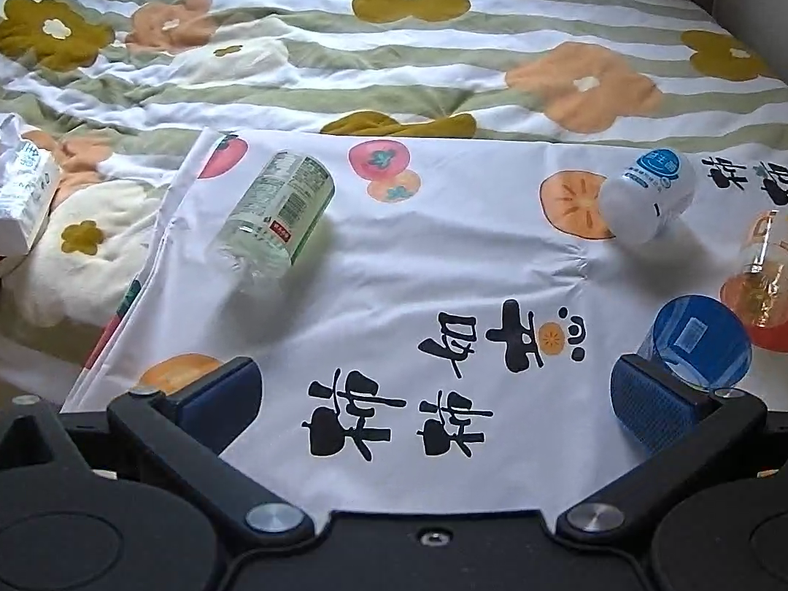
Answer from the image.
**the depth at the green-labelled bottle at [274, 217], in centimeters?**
38.6

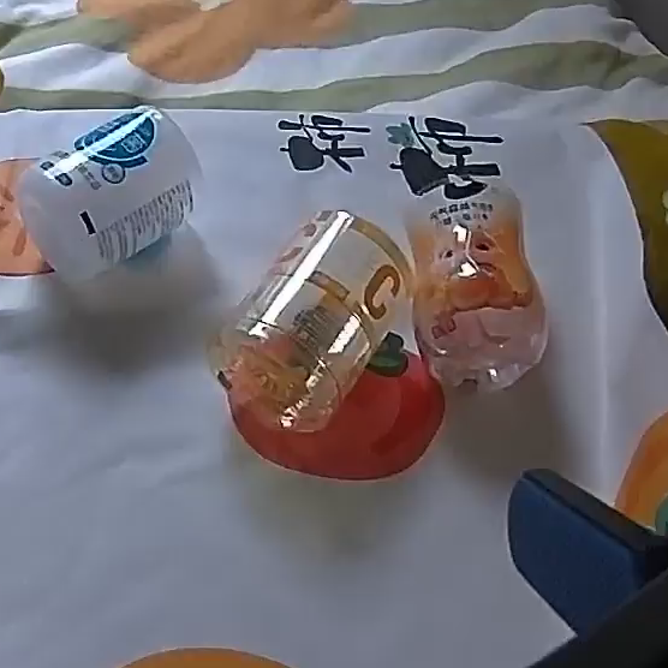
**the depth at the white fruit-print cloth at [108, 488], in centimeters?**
36.6

